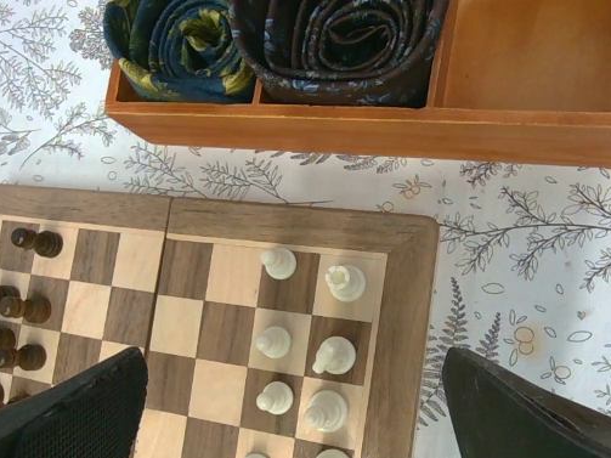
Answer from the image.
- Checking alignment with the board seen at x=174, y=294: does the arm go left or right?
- left
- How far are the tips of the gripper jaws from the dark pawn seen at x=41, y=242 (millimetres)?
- 219 mm
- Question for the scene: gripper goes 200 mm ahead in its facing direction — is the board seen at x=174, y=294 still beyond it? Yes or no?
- no
